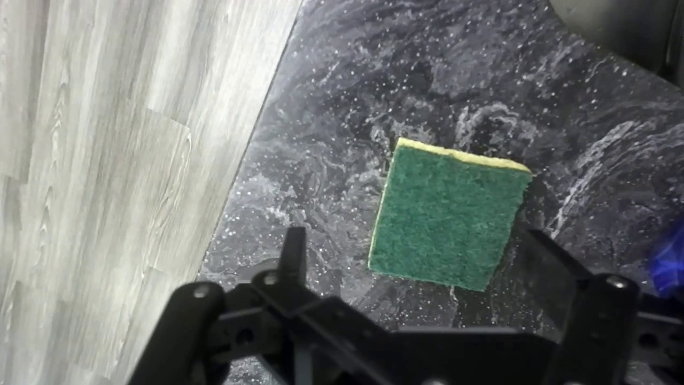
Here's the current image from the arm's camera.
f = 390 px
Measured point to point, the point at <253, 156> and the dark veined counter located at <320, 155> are 4.1 centimetres apart.
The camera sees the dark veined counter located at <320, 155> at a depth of 22.5 centimetres.
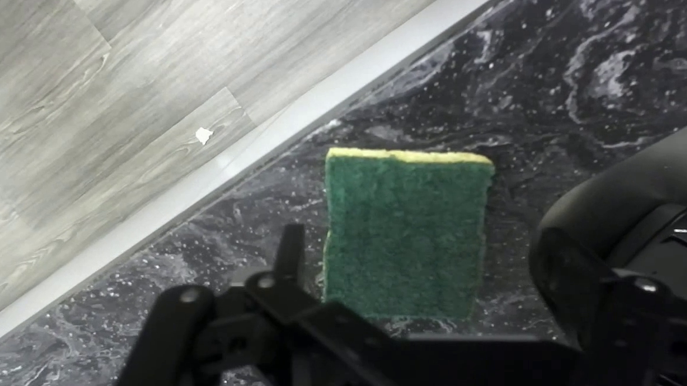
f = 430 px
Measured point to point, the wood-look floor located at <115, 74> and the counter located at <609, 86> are 124.2 centimetres apart.
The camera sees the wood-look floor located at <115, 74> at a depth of 115.2 centimetres.
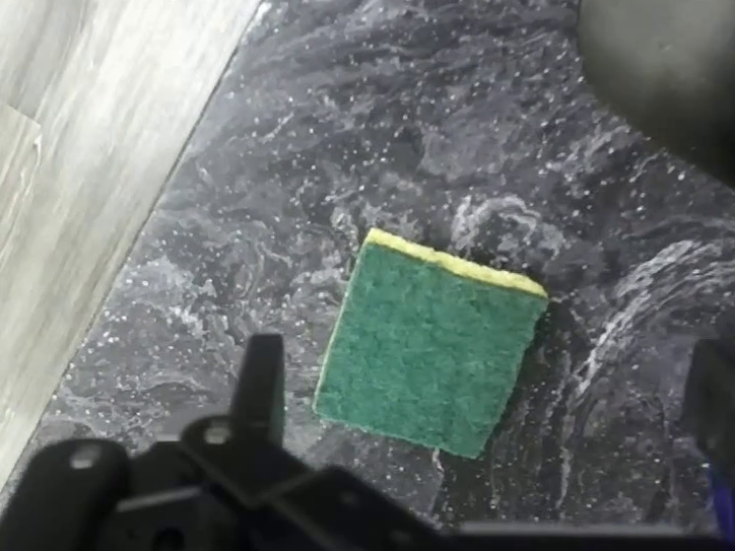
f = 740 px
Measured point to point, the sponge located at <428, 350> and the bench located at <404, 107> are 9.1 centimetres apart.
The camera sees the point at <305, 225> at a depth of 28.6 centimetres.
